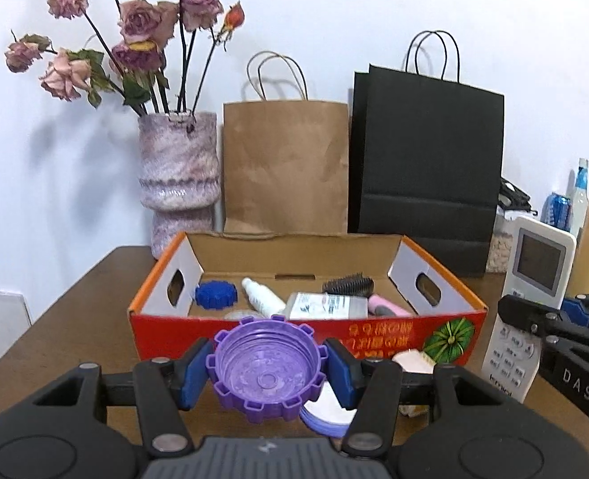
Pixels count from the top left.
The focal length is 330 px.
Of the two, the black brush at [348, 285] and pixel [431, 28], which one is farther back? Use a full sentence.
Out of the black brush at [348, 285] and pixel [431, 28], the one further from the camera is pixel [431, 28].

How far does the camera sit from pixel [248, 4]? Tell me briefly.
In camera coordinates, pixel [248, 4] has a depth of 0.483 m.

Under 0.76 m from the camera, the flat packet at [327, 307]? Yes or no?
Yes

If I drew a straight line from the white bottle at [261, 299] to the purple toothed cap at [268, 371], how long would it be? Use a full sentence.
Between the white bottle at [261, 299] and the purple toothed cap at [268, 371], the distance is 0.241 m.

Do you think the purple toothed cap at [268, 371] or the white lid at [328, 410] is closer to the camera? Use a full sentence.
Of the purple toothed cap at [268, 371] and the white lid at [328, 410], the shallower in depth is the purple toothed cap.

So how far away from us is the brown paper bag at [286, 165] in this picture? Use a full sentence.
In this image, the depth of the brown paper bag at [286, 165] is roughly 0.518 m.

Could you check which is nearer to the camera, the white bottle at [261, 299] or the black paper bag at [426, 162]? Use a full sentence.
In this photo, of the white bottle at [261, 299] and the black paper bag at [426, 162], the one closer to the camera is the white bottle.

